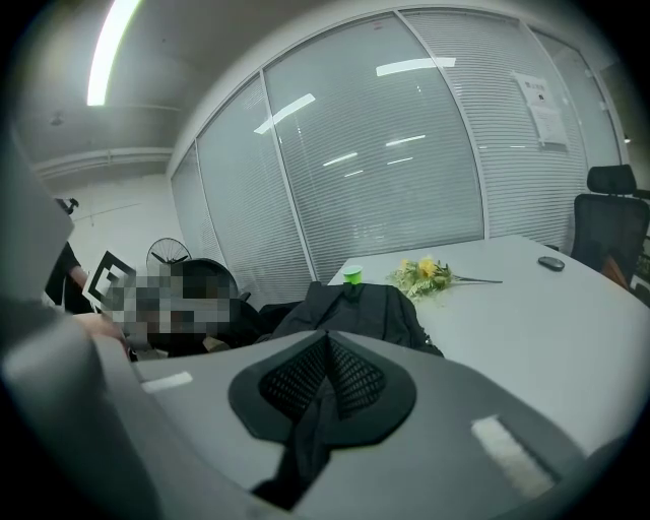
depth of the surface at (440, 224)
The depth is 67.9 cm.
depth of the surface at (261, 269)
The depth is 129.3 cm.
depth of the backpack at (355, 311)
The depth is 35.3 cm.
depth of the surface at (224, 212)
The depth is 125.2 cm.
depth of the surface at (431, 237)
The depth is 71.8 cm.
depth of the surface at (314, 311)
The depth is 36.2 cm.
